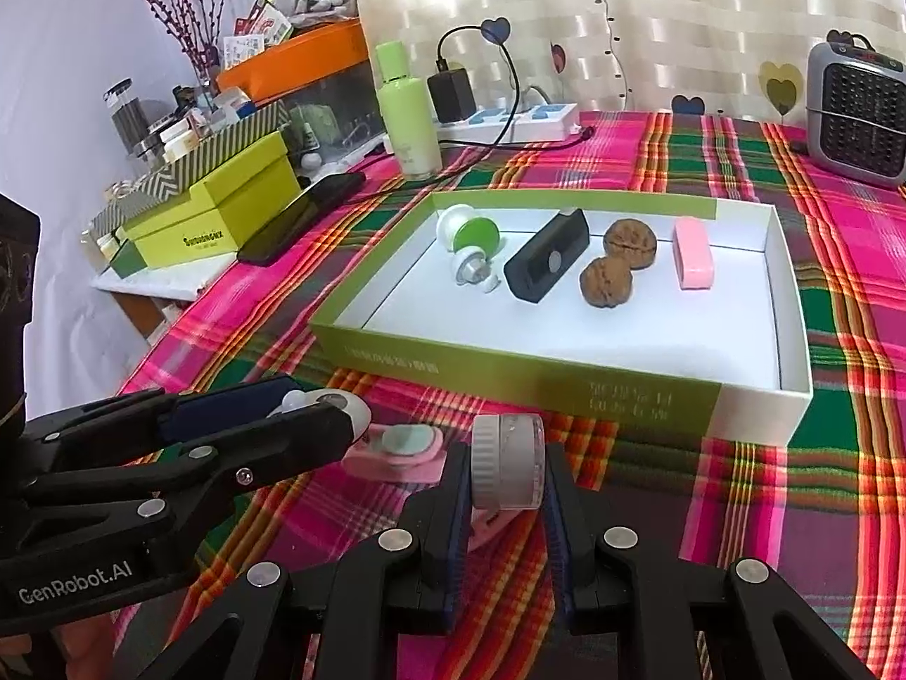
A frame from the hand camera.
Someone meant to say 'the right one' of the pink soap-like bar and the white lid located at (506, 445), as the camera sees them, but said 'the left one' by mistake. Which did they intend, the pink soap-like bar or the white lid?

The pink soap-like bar

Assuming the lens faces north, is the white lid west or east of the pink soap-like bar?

West

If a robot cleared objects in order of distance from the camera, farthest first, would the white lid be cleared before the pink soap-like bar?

No

